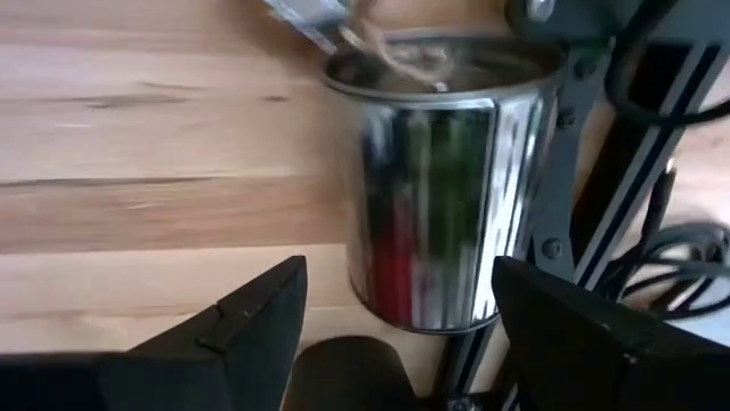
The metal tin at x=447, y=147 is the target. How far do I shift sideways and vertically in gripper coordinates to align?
Right 1.3 cm and up 3.2 cm
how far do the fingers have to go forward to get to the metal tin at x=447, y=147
1.8 cm
